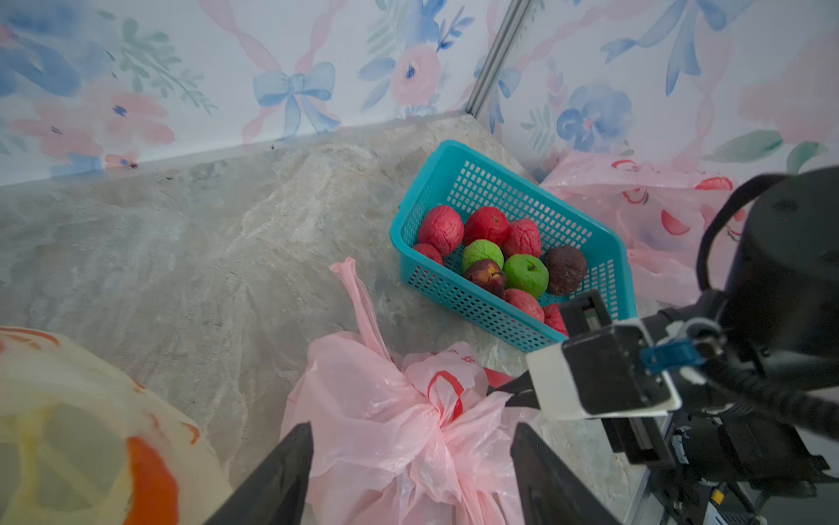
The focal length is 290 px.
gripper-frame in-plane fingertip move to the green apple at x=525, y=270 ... 169 mm right / 115 mm down
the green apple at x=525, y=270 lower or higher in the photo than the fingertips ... higher
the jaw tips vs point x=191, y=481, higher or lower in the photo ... higher
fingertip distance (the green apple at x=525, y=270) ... 386 mm
